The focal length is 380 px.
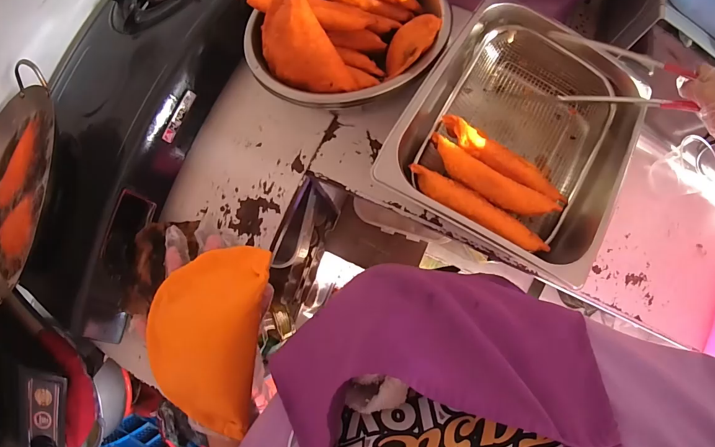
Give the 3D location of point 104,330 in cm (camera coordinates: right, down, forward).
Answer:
(-39.5, 14.2, 46.8)

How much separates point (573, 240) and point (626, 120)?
19.4 centimetres

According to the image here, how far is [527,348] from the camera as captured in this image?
0.620 ft

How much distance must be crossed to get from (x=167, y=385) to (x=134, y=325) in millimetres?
62

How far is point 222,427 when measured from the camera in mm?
308

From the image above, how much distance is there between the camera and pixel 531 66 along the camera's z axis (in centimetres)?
48.6

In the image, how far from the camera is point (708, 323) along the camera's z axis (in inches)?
17.78

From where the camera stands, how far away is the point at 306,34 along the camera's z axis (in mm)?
393

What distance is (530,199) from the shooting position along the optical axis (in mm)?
402

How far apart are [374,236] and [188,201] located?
39.3 centimetres

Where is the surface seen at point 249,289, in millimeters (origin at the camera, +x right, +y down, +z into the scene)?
(-93, 53, 312)

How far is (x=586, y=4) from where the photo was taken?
21.99 inches

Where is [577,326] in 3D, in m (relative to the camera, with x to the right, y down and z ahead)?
(0.136, 0.064, 0.203)

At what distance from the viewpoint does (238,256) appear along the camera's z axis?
327 millimetres

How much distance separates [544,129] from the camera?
0.533 m
